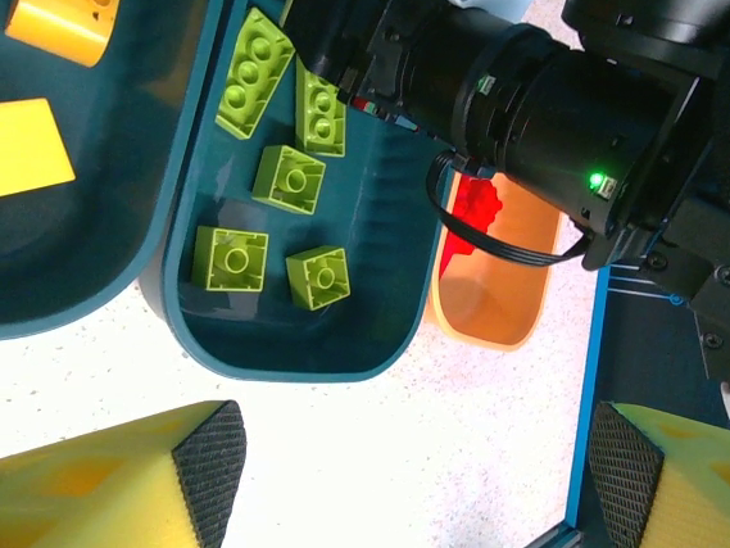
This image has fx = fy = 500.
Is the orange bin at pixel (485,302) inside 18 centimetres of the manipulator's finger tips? Nope
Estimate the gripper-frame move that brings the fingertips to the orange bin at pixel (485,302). 6.2 centimetres right; 18.6 centimetres down; 32.3 centimetres forward
